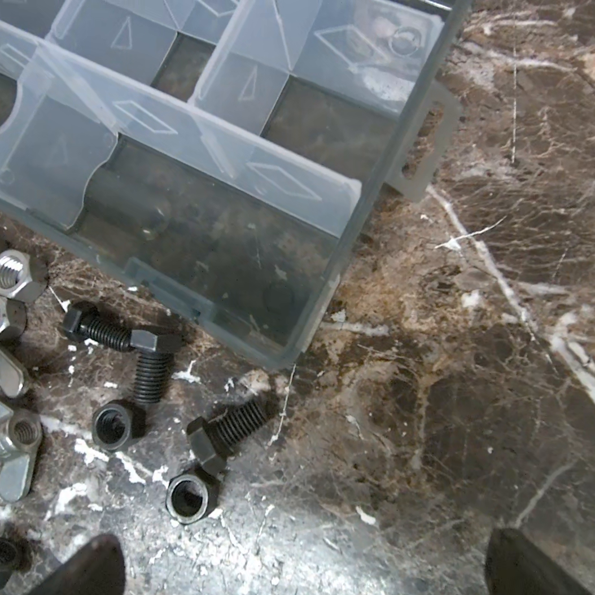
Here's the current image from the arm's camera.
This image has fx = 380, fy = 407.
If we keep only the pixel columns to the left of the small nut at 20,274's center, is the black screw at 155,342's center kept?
No.

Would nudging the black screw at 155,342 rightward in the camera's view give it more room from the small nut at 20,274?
Yes.

